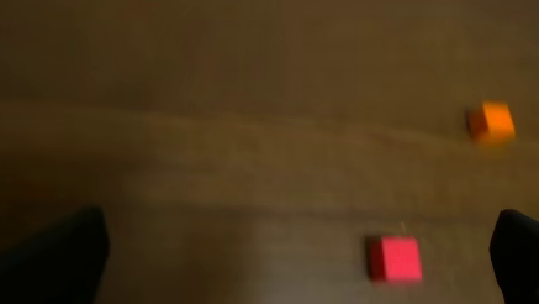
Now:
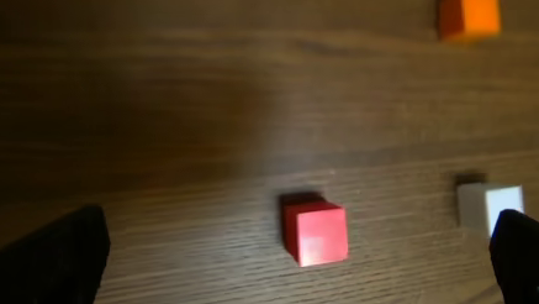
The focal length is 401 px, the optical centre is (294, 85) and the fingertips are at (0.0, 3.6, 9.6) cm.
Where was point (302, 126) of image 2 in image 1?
[378, 189]
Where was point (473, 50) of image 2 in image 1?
[499, 150]
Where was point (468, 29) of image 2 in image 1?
[491, 130]
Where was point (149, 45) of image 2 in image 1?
[262, 124]
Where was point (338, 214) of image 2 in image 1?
[413, 243]
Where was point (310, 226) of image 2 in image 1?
[392, 249]
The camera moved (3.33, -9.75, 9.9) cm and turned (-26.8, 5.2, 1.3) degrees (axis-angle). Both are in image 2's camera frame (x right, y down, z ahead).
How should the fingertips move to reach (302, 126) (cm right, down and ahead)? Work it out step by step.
In image 1: (378, 189)
Lens distortion: small
Without the rotation = (378, 189) rotated by (26.8, -5.2, -1.3) degrees = (340, -4)
Parallax in y = -4 - 126 = -130 px
Pixels from centre = -4 - 85 = -89 px
Depth = (focal length · move down - pixels from centre · move ahead) / parallax = (401 · (-9.75) - (-89) · 9.9) / (-130) = (-3909.75 - (-881.1)) / (-130) = -3028.65 / (-130) = 23.3 cm
Right of the camera = (x - centre x) · depth / focal length = (302 - 294) · 23.3 / 401 = 0.5 cm
Down from the camera = (y - centre y) · depth / focal length = (126 - 85) · 23.3 / 401 = 2.4 cm
Offset = (right, down, depth) - fingertips = (0.5, 2.4, 23.3) - (0.0, 3.6, 9.6) = (0.5, -1.2, 13.7) cm
Between the fingers? no
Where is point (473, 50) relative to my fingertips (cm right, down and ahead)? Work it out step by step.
In image 1: (499, 150)
Lens distortion: small
Without the rotation = (499, 150) rotated by (26.8, -5.2, -1.3) degrees = (460, -45)
Parallax in y = -45 - 50 = -95 px
Pixels from centre = -45 - 85 = -130 px
Depth = (focal length · move down - pixels from centre · move ahead) / parallax = (401 · (-9.75) - (-130) · 9.9) / (-95) = (-3909.75 - (-1287)) / (-95) = -2622.75 / (-95) = 27.6 cm
Right of the camera = (x - centre x) · depth / focal length = (473 - 294) · 27.6 / 401 = 12.3 cm
Down from the camera = (y - centre y) · depth / focal length = (50 - 85) · 27.6 / 401 = -2.4 cm
Offset = (right, down, depth) - fingertips = (12.3, -2.4, 27.6) - (0.0, 3.6, 9.6) = (12.3, -6.0, 18.0) cm
Between the fingers? no
